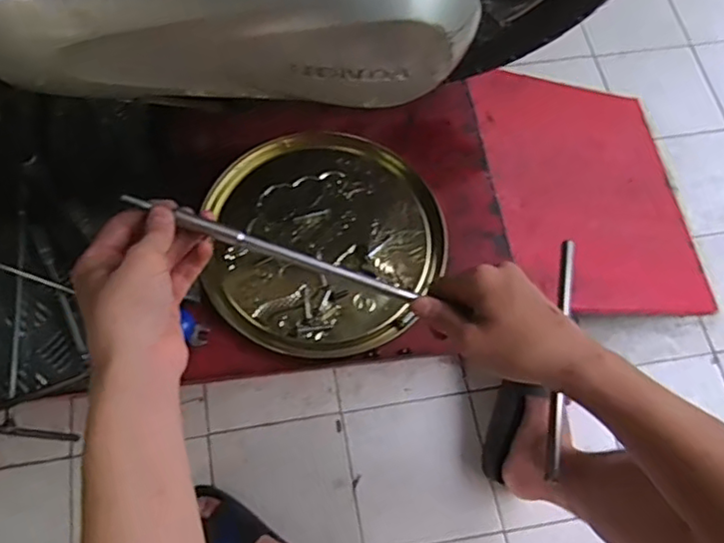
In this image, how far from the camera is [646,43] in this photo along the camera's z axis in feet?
4.26

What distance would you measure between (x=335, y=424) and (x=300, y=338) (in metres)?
0.33

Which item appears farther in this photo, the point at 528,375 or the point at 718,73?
the point at 718,73

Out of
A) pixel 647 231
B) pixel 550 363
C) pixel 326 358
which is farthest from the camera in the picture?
pixel 647 231

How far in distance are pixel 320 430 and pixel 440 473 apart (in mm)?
186

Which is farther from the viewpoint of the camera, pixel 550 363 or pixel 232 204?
pixel 232 204

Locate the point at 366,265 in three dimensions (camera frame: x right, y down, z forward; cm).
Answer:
(0.5, -0.7, 63.7)

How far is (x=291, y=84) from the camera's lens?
42.7 cm

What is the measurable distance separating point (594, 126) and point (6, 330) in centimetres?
94.7

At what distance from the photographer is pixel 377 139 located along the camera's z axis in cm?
70.7

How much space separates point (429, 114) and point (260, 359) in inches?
14.02

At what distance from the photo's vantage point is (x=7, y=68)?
1.284 ft

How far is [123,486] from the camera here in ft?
1.02

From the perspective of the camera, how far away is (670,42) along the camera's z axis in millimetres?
1279

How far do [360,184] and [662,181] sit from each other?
2.196ft

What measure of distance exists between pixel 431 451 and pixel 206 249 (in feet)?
1.92

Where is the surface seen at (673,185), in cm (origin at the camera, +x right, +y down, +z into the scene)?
(55.2, -15.3, 109.6)

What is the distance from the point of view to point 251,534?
807mm

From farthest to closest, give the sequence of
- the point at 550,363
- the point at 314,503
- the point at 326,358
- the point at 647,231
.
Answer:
the point at 647,231
the point at 314,503
the point at 326,358
the point at 550,363

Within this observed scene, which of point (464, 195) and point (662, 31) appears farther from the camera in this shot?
point (662, 31)

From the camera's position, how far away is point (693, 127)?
1.15 m

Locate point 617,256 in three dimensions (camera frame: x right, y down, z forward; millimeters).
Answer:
(404, -24, 973)

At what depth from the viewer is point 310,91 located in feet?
1.42
